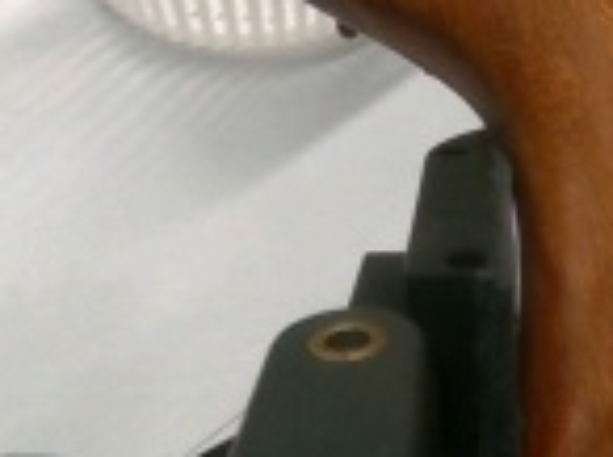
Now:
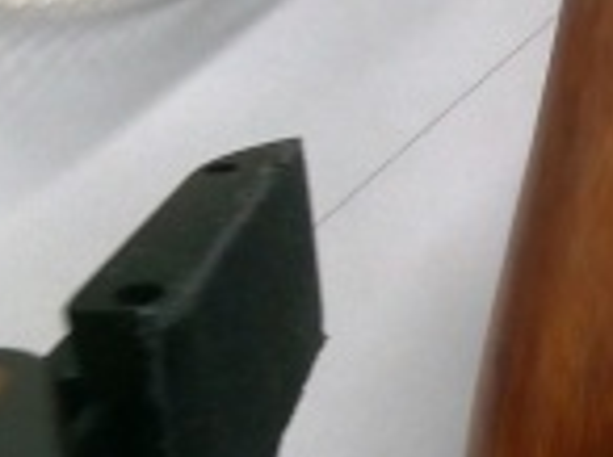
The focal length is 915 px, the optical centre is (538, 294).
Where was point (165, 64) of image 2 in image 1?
[335, 106]
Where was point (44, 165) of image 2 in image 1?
[236, 179]
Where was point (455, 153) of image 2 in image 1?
hidden
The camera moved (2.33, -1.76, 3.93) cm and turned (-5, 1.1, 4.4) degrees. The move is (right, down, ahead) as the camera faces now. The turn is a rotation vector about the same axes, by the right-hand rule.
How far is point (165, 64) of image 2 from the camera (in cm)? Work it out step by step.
Same point in image 1: (335, 106)
Lens distortion: small
Without the rotation = (335, 106) rotated by (5, -1.1, -4.4) degrees = (295, 37)
Shift in x = 295 − 165 = 130 px
Pixels from centre = 295 − 538 = -243 px
Depth = (focal length × move right − pixels from centre × move ahead) ÷ shift = (915 × 2.33 − (-243) × 3.93) ÷ 130 = (2131.95 − (-954.99)) ÷ 130 = 3086.94 ÷ 130 = 23.7 cm
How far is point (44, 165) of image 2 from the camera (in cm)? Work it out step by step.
Same point in image 1: (236, 179)
Lens distortion: small
Without the rotation = (236, 179) rotated by (5, -1.1, -4.4) degrees = (201, 121)
Shift in x = 201 − 44 = 157 px
Pixels from centre = 201 − 538 = -337 px
Depth = (focal length × move right − pixels from centre × move ahead) ÷ shift = (915 × 2.33 − (-337) × 3.93) ÷ 157 = (2131.95 − (-1324.41)) ÷ 157 = 3456.36 ÷ 157 = 22.0 cm
